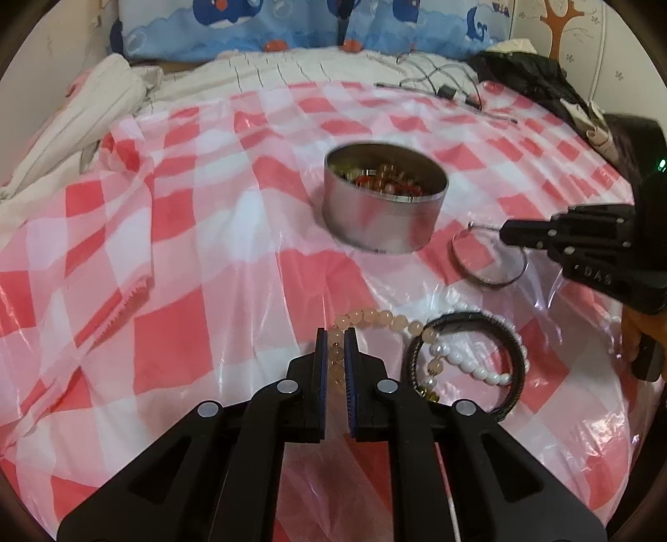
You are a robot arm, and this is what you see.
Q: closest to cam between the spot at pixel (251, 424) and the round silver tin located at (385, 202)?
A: That would be the spot at pixel (251, 424).
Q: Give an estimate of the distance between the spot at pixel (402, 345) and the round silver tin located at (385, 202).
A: It's about 8.5 centimetres.
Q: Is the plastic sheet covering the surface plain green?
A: No, it has a red and white checked pattern.
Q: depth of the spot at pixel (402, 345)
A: Approximately 13.0 centimetres.
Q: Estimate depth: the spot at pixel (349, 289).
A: The depth is 15.0 centimetres.
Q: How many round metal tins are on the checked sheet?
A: There is one round metal tin.
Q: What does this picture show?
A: Two black robot grippers are over a checked plastic sheet with a metal tin, beaded jewelry and bangles on it, with blue printed fabric behind.
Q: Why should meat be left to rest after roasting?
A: Resting helps the meat hold on to its juices when it is sliced.
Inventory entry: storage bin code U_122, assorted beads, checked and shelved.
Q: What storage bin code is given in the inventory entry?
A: U_122
